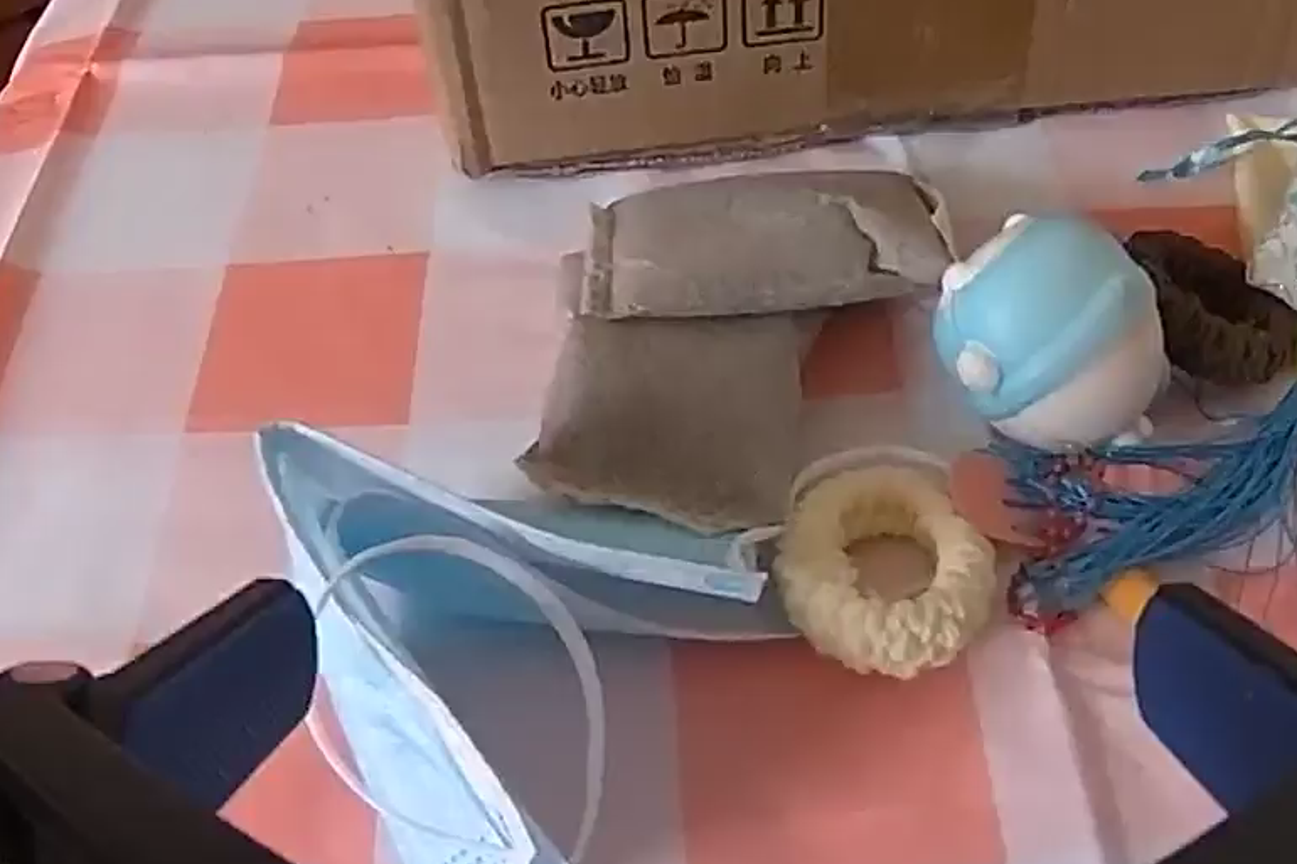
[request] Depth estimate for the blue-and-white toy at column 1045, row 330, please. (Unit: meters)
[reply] 0.240 meters
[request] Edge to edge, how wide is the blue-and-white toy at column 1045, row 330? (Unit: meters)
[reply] 0.043 meters
